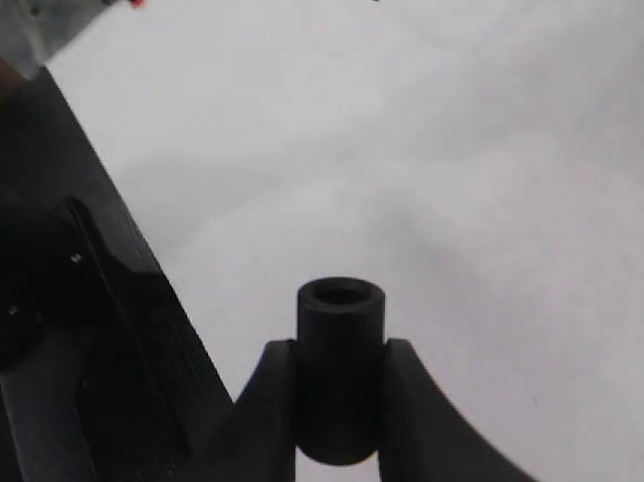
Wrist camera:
- the sleeve near <342, 369> distance to camera: 10 cm
- the spot at pixel <147, 420> distance from lens: 42 cm
- camera-to-spot at pixel <50, 91> distance: 63 cm
- camera-to-spot at pixel <356, 378> distance: 10 cm
